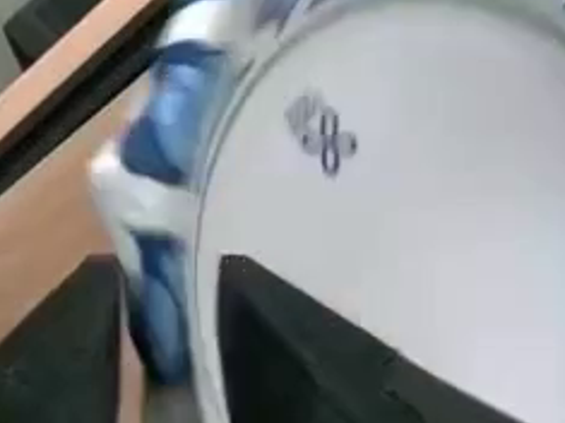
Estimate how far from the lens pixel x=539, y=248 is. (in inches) Pixel x=539, y=248 sits about 7.1 inches away.
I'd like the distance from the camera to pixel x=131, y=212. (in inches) Around 4.1 inches.
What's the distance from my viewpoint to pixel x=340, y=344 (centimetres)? About 8.1 centimetres.
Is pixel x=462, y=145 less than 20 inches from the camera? Yes.
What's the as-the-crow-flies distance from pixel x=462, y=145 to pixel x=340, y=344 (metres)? approx 0.097 metres
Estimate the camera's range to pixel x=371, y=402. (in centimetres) I'd say 7.0 centimetres.
